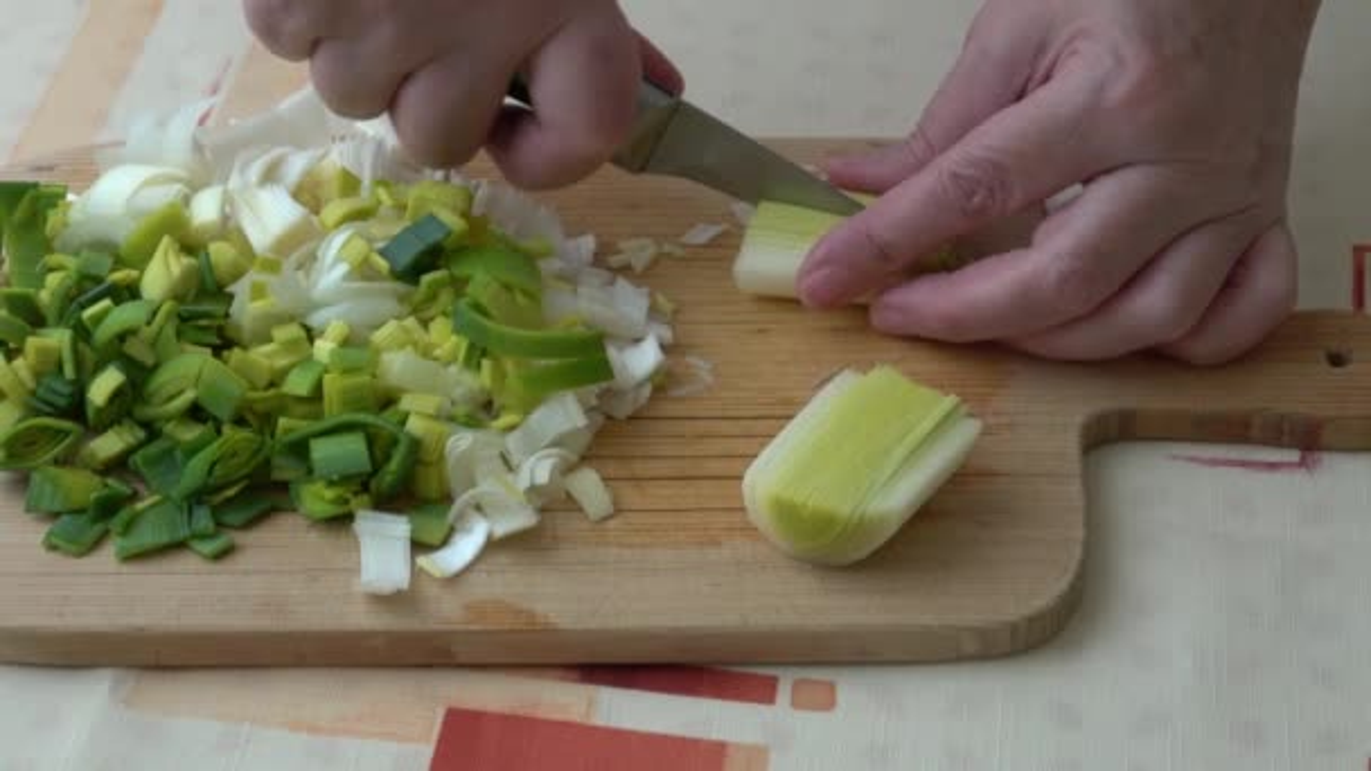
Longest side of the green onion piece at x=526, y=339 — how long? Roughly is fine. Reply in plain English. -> Roughly 4 centimetres at its longest.
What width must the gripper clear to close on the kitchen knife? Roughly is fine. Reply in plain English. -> About 2 centimetres, judging by the image.
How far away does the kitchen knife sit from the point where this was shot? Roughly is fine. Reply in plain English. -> The kitchen knife sits about 72 centimetres away.
